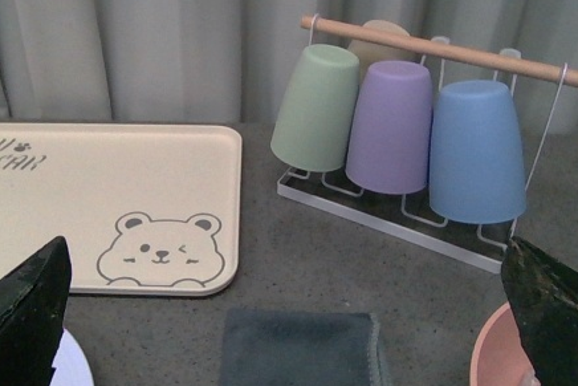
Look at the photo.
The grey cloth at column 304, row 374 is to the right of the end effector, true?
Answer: Yes.
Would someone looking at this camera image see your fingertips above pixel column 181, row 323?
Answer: Yes.
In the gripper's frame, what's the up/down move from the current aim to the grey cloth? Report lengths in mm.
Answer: 273 mm down.
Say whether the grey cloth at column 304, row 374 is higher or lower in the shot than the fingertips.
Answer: Lower.
